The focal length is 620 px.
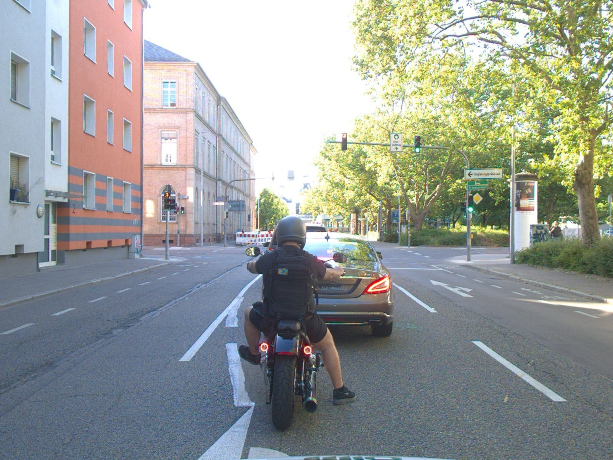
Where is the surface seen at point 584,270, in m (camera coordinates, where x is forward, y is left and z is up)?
(19.99, -9.05, -1.25)

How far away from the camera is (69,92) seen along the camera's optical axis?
22048mm

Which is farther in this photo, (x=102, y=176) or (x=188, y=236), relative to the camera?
(x=188, y=236)

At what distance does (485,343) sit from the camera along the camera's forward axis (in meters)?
8.38

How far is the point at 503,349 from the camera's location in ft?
26.4

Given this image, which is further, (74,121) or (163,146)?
(163,146)

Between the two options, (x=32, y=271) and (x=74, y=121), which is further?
(x=74, y=121)

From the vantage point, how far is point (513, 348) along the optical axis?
8063mm

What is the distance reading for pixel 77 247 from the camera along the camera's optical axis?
74.6 feet

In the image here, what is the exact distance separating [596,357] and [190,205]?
42.7m

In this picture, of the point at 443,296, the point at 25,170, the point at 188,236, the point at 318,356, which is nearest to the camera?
the point at 318,356

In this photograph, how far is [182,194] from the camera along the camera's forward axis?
48.3 meters

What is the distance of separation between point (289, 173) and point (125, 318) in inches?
1637

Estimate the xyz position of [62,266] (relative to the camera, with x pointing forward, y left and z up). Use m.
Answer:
(21.57, 8.43, -1.22)

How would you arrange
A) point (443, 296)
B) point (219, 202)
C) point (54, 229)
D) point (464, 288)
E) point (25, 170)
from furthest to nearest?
1. point (219, 202)
2. point (54, 229)
3. point (25, 170)
4. point (464, 288)
5. point (443, 296)

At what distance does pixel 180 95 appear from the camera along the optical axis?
159ft

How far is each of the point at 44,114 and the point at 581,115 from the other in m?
16.7

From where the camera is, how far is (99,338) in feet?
29.3

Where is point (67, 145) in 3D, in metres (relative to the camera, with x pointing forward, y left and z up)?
(21.87, 8.38, 2.82)

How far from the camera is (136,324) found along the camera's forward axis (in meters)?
10.4

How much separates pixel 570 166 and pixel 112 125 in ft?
62.2

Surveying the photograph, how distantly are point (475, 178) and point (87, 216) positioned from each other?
18.1 metres

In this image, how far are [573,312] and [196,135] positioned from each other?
41.8m
